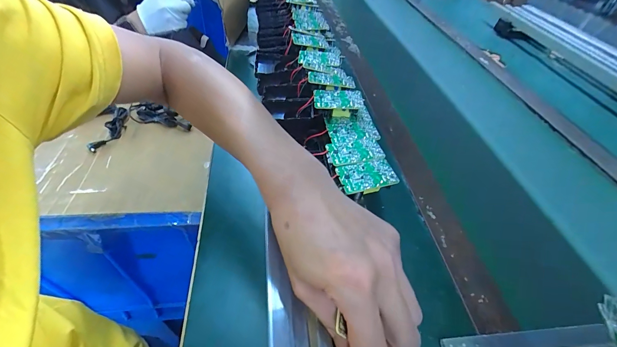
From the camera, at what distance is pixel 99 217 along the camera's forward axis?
383 millimetres

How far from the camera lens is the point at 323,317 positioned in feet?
0.670

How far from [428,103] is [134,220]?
602mm

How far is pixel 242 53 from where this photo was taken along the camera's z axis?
71.4cm

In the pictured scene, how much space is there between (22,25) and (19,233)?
0.510 ft

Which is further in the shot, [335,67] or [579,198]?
[579,198]

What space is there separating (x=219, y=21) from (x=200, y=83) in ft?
3.235

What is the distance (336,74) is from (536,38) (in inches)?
31.22

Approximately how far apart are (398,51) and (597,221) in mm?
625

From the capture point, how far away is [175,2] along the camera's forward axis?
25.78 inches

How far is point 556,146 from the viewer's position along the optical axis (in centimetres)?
56.4

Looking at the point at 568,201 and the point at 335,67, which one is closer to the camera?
the point at 335,67

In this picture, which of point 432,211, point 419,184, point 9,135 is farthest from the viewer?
point 419,184

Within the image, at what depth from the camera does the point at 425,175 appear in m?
0.494

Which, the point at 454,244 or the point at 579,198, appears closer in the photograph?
the point at 454,244

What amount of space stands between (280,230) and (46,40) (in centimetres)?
23.1

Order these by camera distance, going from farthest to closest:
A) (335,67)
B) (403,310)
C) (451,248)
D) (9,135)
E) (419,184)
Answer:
1. (419,184)
2. (335,67)
3. (451,248)
4. (9,135)
5. (403,310)

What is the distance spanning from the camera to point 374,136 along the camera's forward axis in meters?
0.369

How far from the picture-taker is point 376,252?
18.6 cm

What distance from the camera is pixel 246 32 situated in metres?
0.804

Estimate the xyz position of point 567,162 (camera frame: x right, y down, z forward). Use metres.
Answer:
(0.491, -0.022, 0.548)

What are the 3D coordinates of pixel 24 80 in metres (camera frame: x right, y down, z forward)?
(-0.211, -0.069, 0.214)

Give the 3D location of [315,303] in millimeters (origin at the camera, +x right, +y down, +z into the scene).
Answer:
(5, 92, 203)
